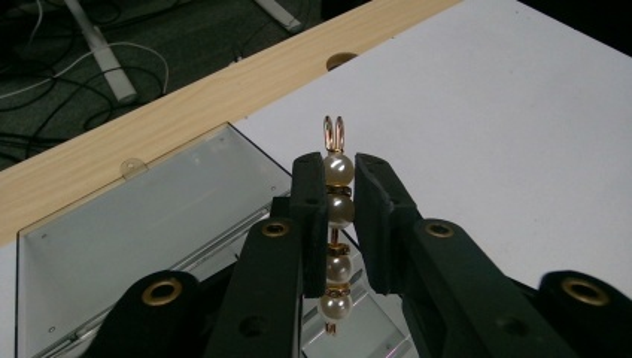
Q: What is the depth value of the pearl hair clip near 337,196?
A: 0.108 meters.
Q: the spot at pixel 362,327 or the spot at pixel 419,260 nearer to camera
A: The spot at pixel 419,260.
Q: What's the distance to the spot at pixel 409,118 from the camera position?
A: 0.308 meters.
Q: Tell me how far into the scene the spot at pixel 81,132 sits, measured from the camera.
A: 1.135 meters.
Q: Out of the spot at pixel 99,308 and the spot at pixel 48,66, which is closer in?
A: The spot at pixel 99,308.
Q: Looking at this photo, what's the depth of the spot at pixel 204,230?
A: 0.245 meters.
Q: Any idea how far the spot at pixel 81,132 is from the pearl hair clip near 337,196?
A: 1.337 meters.
